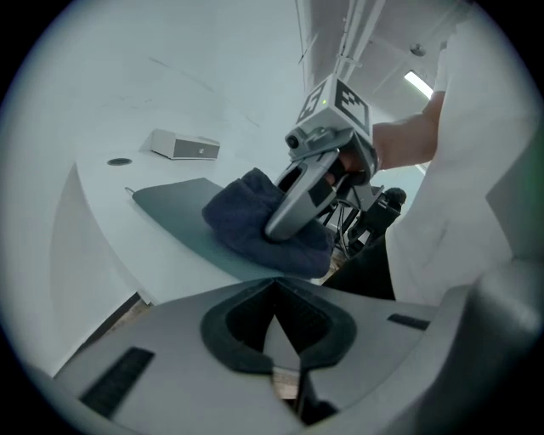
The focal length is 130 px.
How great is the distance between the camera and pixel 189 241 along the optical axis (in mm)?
112

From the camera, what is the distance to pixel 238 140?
2.561ft

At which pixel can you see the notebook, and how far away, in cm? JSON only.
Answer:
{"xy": [170, 200], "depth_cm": 14.6}

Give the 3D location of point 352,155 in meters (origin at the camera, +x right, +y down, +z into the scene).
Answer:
(0.082, -0.063, 0.112)

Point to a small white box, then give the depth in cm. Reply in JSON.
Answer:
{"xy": [185, 146], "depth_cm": 33.2}

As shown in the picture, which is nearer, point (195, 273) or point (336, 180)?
point (195, 273)

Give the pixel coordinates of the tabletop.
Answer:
(103, 221)

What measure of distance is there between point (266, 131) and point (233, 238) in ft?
4.160

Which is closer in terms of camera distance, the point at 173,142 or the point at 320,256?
the point at 320,256

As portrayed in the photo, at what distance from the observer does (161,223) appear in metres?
0.113

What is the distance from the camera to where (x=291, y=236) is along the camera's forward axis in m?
0.133

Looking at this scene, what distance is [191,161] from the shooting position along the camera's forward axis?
36.1 cm

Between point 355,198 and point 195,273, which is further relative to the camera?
point 355,198

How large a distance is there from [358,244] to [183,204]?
1.791 m

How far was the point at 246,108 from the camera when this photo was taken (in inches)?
25.91

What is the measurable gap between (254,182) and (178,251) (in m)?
0.100

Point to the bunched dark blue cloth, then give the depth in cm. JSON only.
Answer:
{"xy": [246, 224], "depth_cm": 11.6}

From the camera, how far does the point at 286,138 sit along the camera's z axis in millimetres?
156

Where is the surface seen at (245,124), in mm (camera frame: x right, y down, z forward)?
(-186, -625, 748)

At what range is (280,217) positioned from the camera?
0.113 m

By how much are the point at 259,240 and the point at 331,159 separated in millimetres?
101
